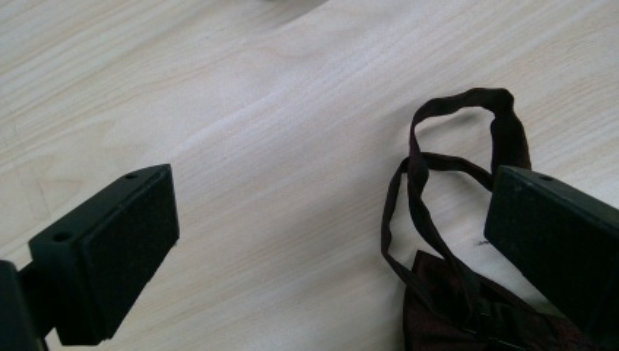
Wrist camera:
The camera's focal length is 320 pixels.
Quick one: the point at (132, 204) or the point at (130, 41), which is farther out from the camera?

point at (130, 41)

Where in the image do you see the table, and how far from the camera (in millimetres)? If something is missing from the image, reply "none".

(241, 88), 162 millimeters

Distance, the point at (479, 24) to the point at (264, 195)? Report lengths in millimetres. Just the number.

132

